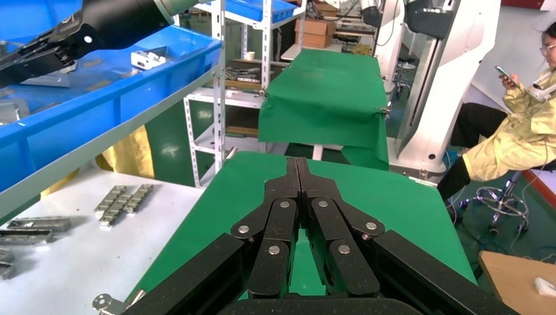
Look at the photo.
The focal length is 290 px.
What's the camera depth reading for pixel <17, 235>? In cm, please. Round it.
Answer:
about 54cm
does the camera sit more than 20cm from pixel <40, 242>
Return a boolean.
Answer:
true
